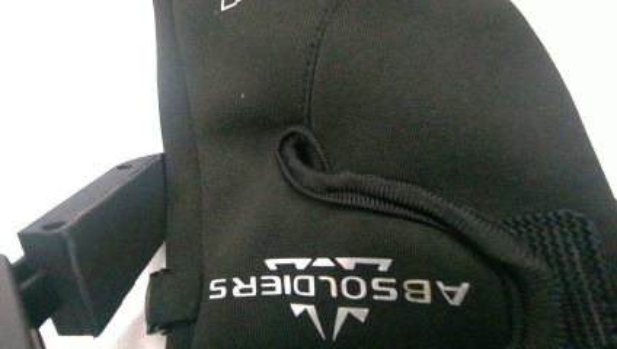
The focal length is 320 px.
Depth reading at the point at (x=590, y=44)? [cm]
11.9 cm
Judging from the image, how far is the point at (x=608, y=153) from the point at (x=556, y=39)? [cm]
4.7 cm
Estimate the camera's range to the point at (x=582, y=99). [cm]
11.3 cm
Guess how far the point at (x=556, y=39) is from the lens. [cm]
12.0 cm
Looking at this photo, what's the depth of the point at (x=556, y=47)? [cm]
11.9 cm
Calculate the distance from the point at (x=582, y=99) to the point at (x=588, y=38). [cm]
2.7 cm
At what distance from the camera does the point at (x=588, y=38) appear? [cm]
12.0 cm
